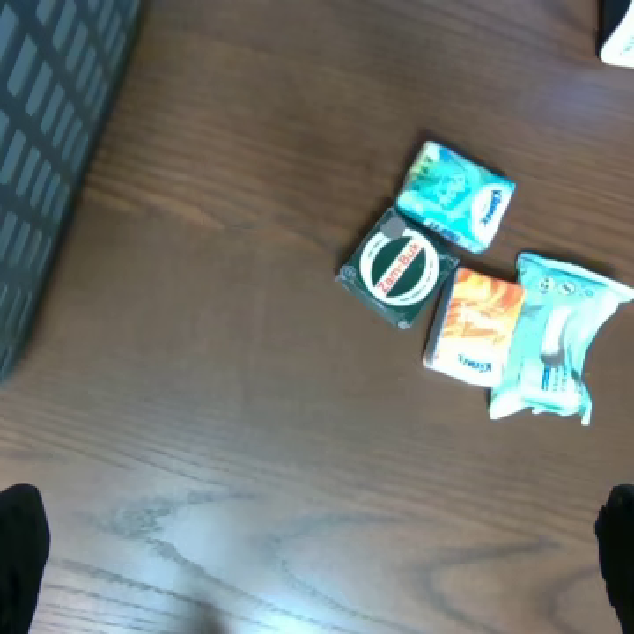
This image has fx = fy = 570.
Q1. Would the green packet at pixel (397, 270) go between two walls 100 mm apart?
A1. yes

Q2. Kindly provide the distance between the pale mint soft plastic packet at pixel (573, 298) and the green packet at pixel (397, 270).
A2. roughly 125 mm

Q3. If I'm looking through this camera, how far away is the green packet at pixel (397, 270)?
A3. roughly 402 mm

